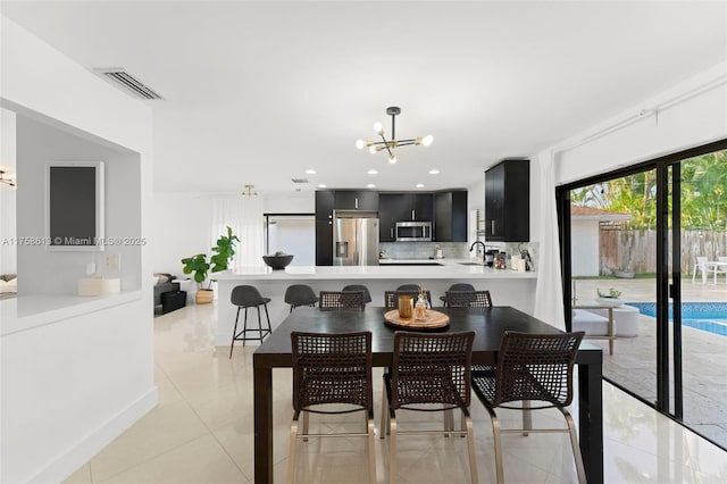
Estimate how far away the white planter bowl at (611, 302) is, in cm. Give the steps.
Edges: (594, 301), (623, 303)
Real size ≈ 29.6 cm
Size in the image = √((623 − 594)² + (303 − 301)²) = 29 px
Focal length ≈ 350 px
Depth = focal length × real size ÷ size in the image = 350 × 29.6 ÷ 29 = 357.2 cm
